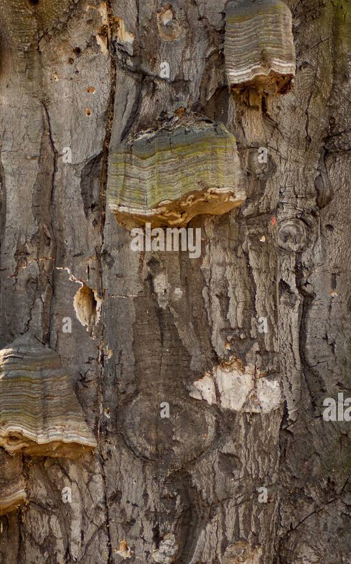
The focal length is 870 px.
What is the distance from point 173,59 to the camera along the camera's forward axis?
2.51m

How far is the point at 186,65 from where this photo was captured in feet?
8.22

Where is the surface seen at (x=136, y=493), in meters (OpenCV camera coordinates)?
(-0.11, 0.59, 2.44)

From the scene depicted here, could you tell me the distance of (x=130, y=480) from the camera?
245 cm

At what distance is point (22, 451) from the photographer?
7.98ft

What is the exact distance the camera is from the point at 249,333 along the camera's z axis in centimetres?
252

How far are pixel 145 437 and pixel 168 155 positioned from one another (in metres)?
0.79

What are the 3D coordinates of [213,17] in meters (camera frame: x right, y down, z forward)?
(0.11, -0.77, 2.52)

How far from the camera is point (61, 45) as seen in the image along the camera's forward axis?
258 centimetres

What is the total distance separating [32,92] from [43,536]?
1.30 metres

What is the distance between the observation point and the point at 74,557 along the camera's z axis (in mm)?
2456

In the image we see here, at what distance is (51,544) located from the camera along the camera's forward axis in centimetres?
247

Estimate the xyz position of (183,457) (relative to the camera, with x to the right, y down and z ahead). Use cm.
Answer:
(2, 49, 245)

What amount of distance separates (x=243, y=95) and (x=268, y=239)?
1.40 feet

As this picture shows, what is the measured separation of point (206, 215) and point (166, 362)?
0.43m

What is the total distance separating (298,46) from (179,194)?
0.77m

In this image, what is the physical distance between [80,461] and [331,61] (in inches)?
57.6

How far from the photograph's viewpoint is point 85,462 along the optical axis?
8.09 ft
